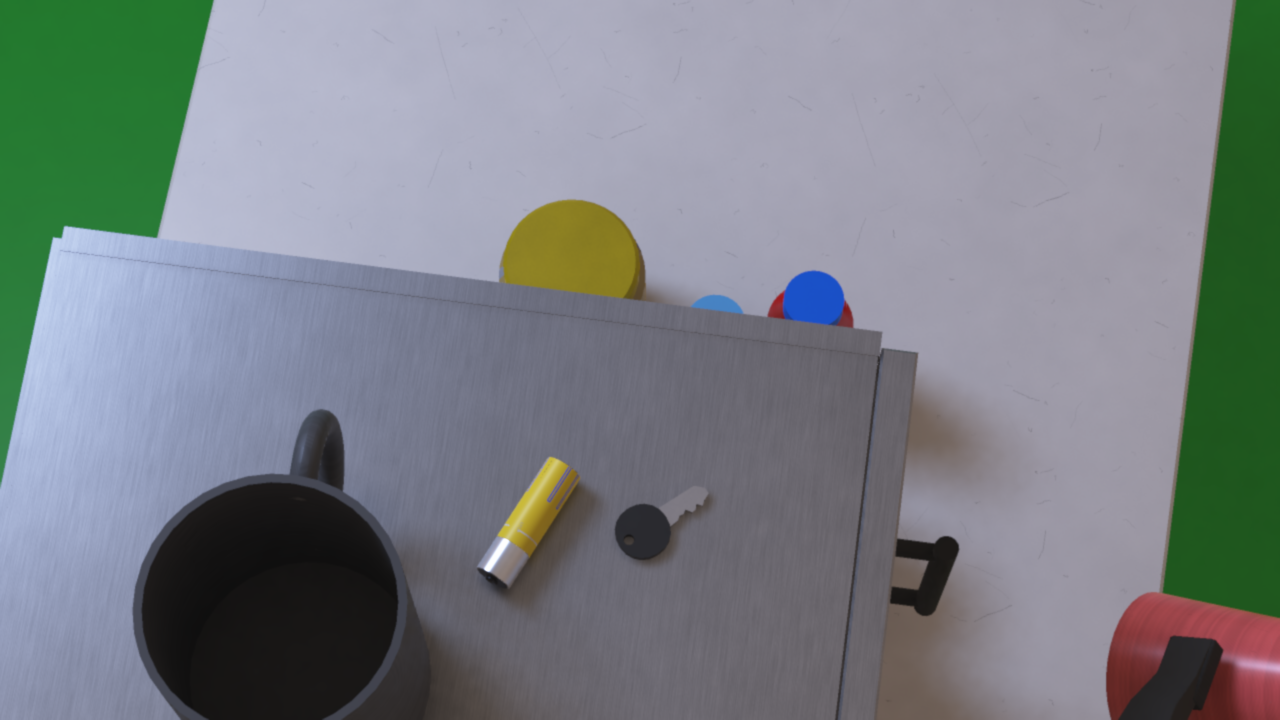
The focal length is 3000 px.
<question>I'm wondering how far the battery seen at column 528, row 523 is from the key seen at column 654, row 523.
(A) 5 centimetres (B) 9 centimetres</question>
<answer>A</answer>
<question>How far apart are the spot at pixel column 589, row 204 and the mug seen at column 282, row 600 in real space, point to point?
(A) 22 centimetres (B) 100 centimetres (C) 46 centimetres (D) 214 centimetres</question>
<answer>C</answer>
<question>Estimate the true distance between the spot at pixel column 12, row 510 and the spot at pixel column 893, row 696.
(A) 58 centimetres (B) 89 centimetres</question>
<answer>A</answer>
<question>What depth would a depth sensor at the camera report for the spot at pixel column 1142, row 568?
(A) 95 centimetres (B) 157 centimetres</question>
<answer>B</answer>
<question>The spot at pixel column 589, row 204 and the battery seen at column 528, row 523: which one is nearer to the camera?
(A) the spot at pixel column 589, row 204 (B) the battery seen at column 528, row 523</question>
<answer>B</answer>
<question>Looking at this photo, what's the depth of the spot at pixel column 585, row 588?
(A) 111 centimetres (B) 52 centimetres</question>
<answer>A</answer>
<question>Tell me how far into the scene the mug seen at column 282, row 600 sits, measured from the camera.
(A) 52 centimetres (B) 110 centimetres (C) 75 centimetres</question>
<answer>B</answer>
